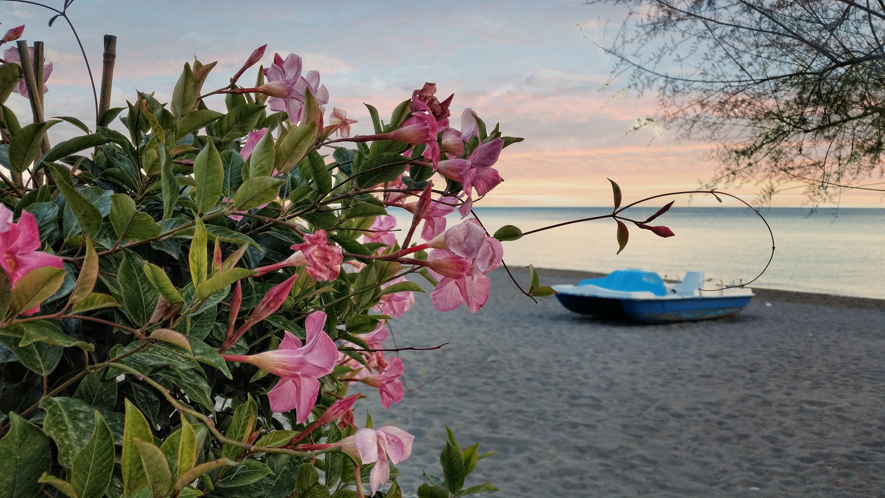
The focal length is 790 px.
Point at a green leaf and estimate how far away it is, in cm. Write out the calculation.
Location: (136, 288)
Edge pixels: (126, 249), (144, 323)
Size in the image = √((144 - 126)² + (323 - 249)²) = 76 px
Actual size ≈ 6.7 cm
Distance from the camera = focal length × actual size / size in the image = 790 × 6.7 / 76 = 69.6 cm
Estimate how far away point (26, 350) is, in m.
0.686
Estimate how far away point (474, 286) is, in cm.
80.0
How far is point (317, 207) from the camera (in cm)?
87.5
